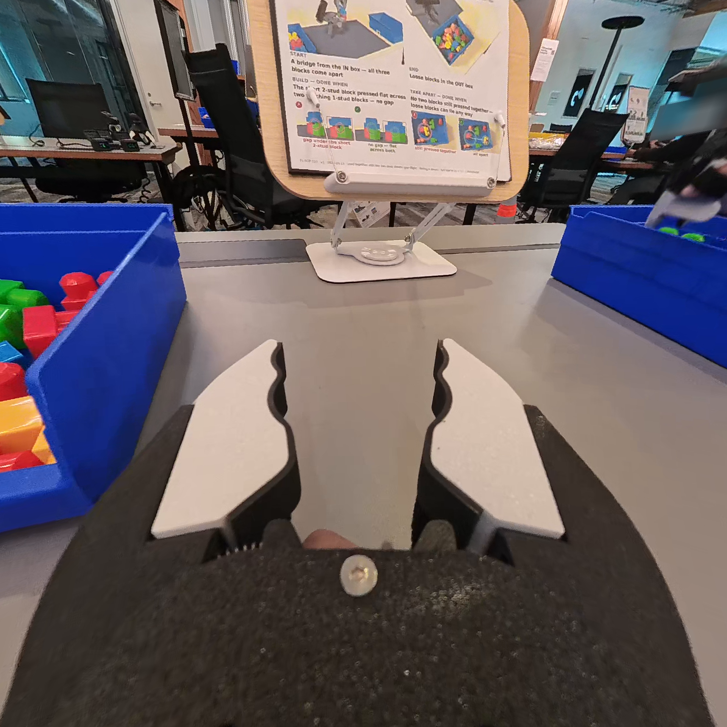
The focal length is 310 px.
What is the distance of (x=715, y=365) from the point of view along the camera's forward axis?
1.070ft

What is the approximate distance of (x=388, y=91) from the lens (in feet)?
1.13

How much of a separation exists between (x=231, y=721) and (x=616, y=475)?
26.4 cm

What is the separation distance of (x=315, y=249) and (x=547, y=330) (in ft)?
1.23

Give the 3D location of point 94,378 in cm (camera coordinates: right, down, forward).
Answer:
(-13.6, 0.8, 15.4)

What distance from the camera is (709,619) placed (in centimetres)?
15.1

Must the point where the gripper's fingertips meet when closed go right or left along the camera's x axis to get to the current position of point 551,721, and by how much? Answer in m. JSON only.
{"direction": "right", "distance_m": 0.023}

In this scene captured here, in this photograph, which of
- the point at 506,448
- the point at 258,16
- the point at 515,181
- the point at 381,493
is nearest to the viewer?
the point at 506,448

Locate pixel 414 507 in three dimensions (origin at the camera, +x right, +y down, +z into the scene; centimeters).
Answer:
(3.1, 8.8, 18.7)

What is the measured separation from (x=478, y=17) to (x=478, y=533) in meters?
0.55

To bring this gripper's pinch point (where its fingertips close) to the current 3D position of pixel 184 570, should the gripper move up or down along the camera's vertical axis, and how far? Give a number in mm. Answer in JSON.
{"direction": "down", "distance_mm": 46}

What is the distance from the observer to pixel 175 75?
136.3cm

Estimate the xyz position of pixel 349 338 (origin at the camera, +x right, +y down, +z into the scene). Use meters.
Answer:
(-0.015, -0.027, 0.327)

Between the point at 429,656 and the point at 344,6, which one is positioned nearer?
the point at 429,656

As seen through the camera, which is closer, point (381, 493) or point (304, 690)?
point (304, 690)

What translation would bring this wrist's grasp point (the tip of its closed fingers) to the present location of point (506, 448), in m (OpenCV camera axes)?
(0.036, 0.031, -0.068)

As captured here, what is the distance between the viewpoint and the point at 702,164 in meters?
0.34

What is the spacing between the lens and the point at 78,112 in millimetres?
2163

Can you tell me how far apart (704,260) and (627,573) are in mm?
427

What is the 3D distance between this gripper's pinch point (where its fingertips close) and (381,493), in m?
0.10

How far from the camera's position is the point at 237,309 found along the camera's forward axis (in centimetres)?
36.1

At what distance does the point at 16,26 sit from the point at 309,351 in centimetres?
651.4

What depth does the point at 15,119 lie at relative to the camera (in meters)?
3.31

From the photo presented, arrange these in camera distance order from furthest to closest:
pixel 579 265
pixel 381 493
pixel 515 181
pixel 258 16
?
pixel 579 265 → pixel 515 181 → pixel 258 16 → pixel 381 493

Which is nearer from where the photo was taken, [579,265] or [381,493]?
[381,493]

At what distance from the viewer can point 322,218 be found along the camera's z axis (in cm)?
340.4

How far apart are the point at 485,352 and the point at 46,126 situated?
135.34 inches
